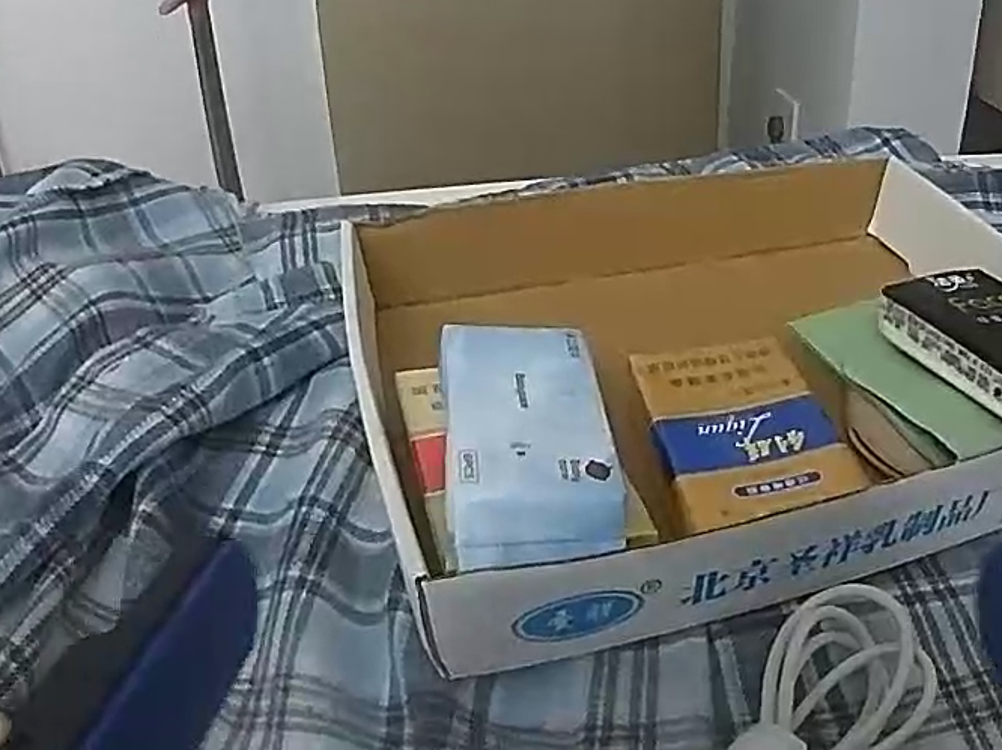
Relative to the blue tissue pack at (530, 460), the cardboard box at (713, 257) is on the right in the image.
Pushing the cardboard box at (713, 257) to the blue tissue pack at (530, 460) moves it, in depth from the camera, closer
The cardboard box at (713, 257) is the target; the vertical direction the blue tissue pack at (530, 460) needs to travel in the image is up.
